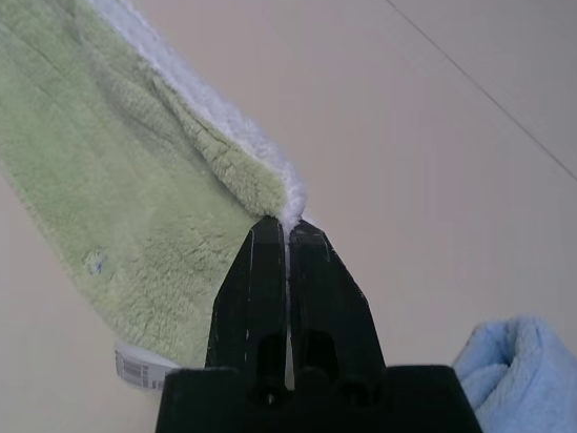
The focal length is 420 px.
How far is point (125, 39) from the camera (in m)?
0.197
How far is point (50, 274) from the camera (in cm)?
17.0
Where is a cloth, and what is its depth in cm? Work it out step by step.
Pixel: (145, 179)
Endpoints: (15, 189), (170, 50)
Apparent size = √((170 - 15)² + (189 - 50)²) = 208 px
True size ≈ 9.7 cm
Depth = focal length × true size / apparent size = 420 × 9.7 / 208 = 19.6 cm
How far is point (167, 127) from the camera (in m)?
0.181
